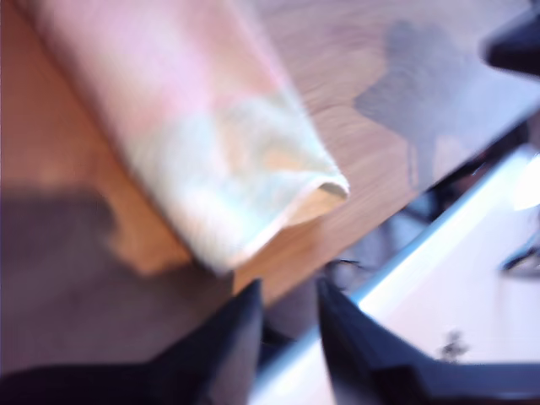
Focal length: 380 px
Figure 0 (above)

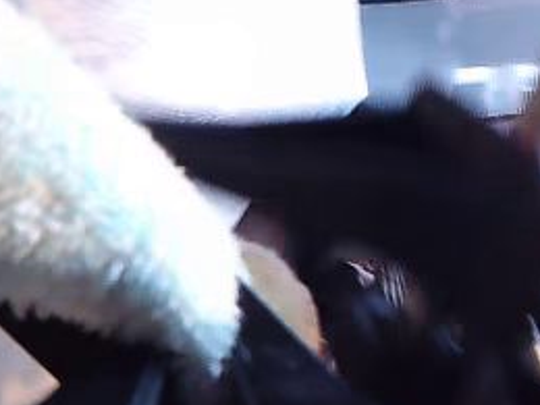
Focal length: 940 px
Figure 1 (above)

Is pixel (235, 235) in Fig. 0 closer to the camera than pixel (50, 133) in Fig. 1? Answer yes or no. no
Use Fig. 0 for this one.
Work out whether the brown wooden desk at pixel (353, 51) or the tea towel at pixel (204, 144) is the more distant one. the brown wooden desk
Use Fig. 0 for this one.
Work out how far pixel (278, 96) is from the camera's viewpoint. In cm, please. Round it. approximately 24cm
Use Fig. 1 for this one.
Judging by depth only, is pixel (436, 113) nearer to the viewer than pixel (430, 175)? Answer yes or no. no
